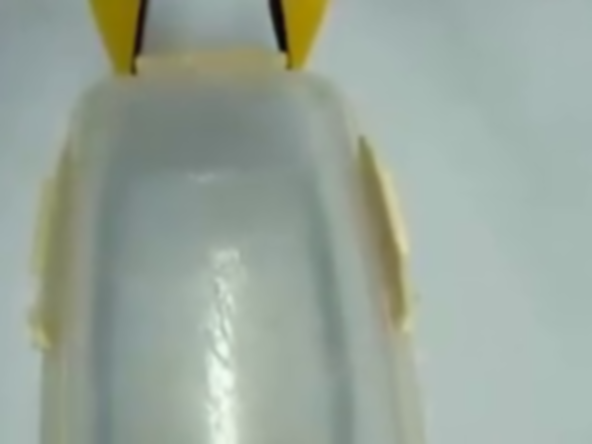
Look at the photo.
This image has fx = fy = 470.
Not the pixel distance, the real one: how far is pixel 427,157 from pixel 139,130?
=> ~168 mm
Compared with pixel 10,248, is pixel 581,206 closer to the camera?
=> no
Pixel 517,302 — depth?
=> ~238 mm
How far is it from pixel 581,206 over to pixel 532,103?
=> ~97 mm
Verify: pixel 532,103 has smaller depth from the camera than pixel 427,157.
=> no
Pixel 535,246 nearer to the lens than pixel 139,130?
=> no
